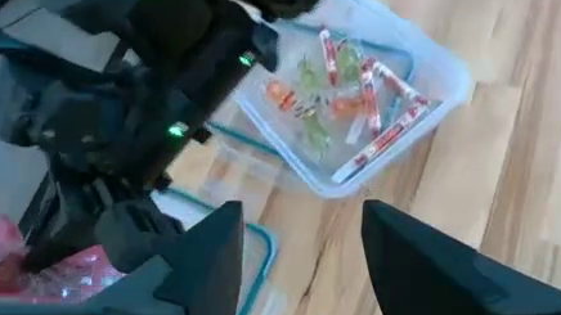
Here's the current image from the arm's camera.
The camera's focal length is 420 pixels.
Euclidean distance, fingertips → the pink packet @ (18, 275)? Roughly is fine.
I'd put it at 26 cm.
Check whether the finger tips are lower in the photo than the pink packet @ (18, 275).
No.
